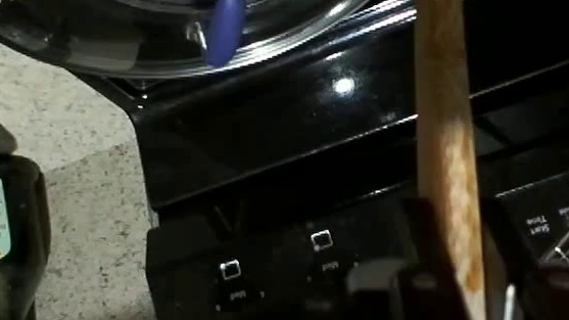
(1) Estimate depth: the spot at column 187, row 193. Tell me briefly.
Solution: 61.1 centimetres, roughly.
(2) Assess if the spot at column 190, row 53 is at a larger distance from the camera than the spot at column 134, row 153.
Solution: no
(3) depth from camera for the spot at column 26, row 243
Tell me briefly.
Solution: Roughly 74.5 centimetres.
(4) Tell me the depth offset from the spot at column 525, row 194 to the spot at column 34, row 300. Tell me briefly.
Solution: Looks like 25.3 centimetres.
